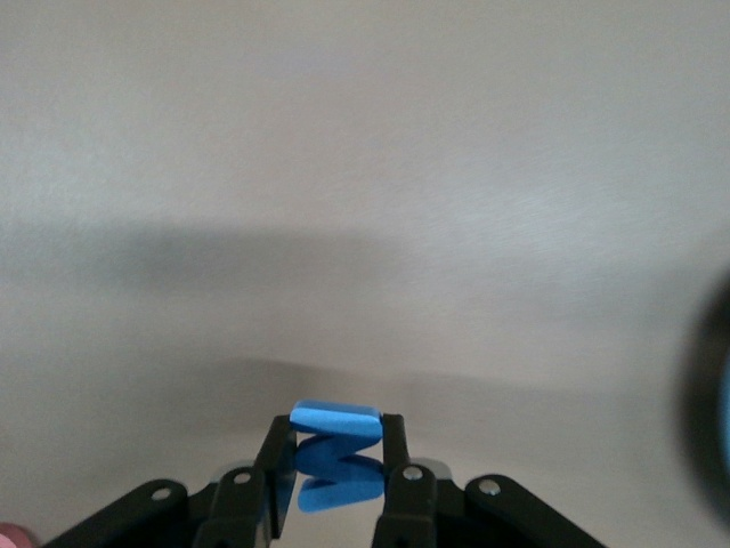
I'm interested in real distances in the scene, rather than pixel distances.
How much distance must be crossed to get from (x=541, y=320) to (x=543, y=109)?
105mm

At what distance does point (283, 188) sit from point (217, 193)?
0.033m

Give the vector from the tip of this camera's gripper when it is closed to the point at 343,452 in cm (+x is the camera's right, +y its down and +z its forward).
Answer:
(0.3, 0.1, -1.2)

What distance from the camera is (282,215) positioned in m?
0.218

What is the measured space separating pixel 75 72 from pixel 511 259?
0.233 metres

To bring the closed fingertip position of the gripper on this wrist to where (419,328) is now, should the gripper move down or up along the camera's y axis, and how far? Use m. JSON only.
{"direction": "up", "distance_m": 0.033}

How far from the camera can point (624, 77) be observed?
0.215 meters

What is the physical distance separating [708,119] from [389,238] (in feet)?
0.553

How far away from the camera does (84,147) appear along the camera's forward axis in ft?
0.706

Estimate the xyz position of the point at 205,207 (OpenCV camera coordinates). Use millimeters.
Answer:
(-80, -34, 217)

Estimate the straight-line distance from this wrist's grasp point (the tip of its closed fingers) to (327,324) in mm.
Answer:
69

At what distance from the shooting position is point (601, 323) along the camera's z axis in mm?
223

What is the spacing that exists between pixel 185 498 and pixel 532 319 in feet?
0.574

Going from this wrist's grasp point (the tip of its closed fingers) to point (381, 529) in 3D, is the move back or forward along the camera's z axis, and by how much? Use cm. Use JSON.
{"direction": "back", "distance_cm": 7.6}

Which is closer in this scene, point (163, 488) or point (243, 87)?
point (163, 488)

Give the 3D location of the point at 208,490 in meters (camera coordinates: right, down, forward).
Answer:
(-0.044, 0.059, 0.120)

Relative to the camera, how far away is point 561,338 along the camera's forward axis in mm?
224

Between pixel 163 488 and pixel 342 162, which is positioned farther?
pixel 342 162

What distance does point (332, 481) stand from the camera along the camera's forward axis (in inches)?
5.96

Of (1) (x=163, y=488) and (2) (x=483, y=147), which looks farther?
(2) (x=483, y=147)

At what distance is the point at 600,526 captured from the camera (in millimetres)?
231

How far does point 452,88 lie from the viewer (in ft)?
0.703

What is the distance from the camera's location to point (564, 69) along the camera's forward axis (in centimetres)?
21.4

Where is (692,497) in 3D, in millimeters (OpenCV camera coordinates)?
(171, 116, 230)

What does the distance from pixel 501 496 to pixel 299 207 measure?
6.17 inches
